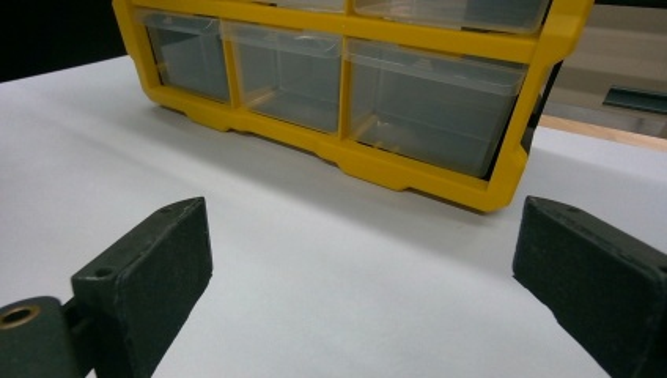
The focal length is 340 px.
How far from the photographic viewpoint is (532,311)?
18.1 centimetres

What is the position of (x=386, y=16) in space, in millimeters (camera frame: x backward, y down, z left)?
(-223, -113, -35)

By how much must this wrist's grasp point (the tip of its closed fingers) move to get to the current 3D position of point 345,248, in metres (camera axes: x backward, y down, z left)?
(-0.107, 0.029, 0.001)

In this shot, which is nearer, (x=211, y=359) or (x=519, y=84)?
(x=211, y=359)

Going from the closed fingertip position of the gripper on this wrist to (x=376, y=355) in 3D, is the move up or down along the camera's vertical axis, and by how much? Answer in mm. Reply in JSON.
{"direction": "down", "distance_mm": 70}

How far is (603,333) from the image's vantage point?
0.069 meters

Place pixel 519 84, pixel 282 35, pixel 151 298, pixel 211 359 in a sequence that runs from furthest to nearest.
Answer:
1. pixel 282 35
2. pixel 519 84
3. pixel 211 359
4. pixel 151 298

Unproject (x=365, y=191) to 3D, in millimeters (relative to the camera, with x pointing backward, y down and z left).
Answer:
(-270, 1, -27)

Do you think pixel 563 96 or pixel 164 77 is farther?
pixel 563 96

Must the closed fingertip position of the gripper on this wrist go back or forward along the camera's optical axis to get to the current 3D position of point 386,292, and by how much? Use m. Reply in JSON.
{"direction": "forward", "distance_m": 0.079}

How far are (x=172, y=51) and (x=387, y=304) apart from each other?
0.327 meters

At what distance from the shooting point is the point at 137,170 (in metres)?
0.289

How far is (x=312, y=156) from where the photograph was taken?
0.313 meters

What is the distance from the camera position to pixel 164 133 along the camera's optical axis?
0.348 m

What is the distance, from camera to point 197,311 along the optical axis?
0.181 meters

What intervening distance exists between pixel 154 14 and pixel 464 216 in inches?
13.04

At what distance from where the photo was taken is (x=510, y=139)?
8.35 inches

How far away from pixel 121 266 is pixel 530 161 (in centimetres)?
33.9

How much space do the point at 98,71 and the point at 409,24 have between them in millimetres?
503

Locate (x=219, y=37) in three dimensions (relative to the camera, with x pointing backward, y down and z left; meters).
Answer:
(-0.302, -0.136, 0.100)

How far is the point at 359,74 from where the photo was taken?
255 mm

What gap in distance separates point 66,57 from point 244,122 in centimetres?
96.5

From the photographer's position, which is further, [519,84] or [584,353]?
[519,84]

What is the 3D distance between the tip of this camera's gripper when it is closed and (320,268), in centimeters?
10.2

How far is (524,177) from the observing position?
0.293 m

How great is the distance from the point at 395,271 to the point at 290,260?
0.064 meters

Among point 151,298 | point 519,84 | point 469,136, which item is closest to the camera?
point 151,298
